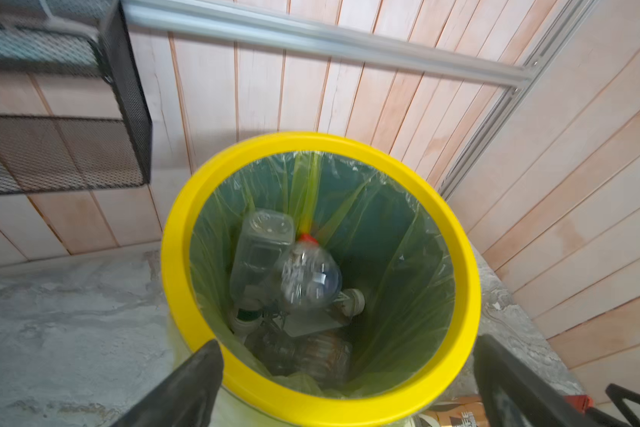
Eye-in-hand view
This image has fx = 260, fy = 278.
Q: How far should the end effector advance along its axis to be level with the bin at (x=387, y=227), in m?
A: The forward offset of the bin at (x=387, y=227) from the gripper's fingertips along the gripper's axis is 0.237 m.
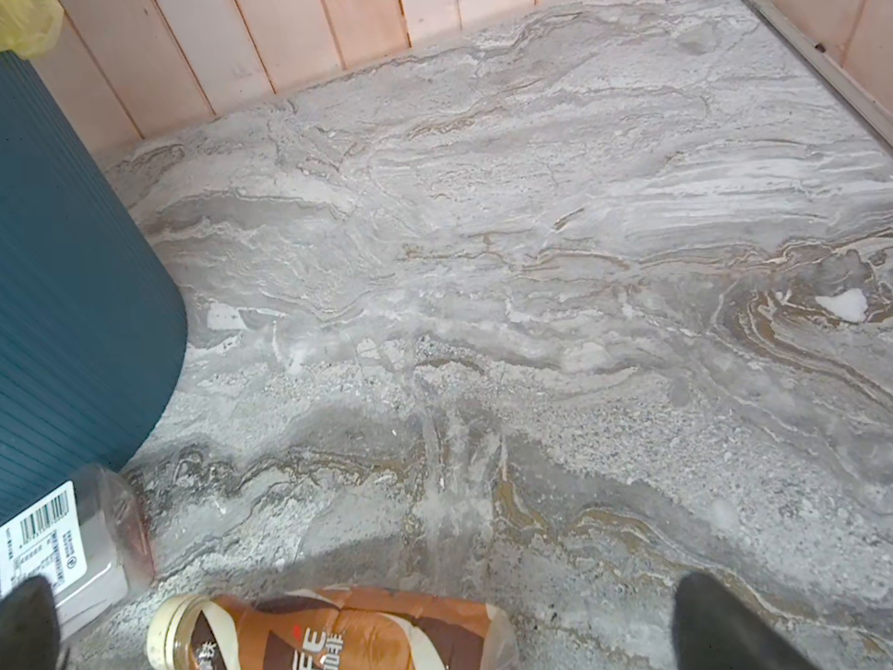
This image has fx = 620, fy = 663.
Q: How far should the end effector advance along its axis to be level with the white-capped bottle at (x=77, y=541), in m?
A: The forward offset of the white-capped bottle at (x=77, y=541) from the gripper's fingertips along the gripper's axis is 0.157 m.
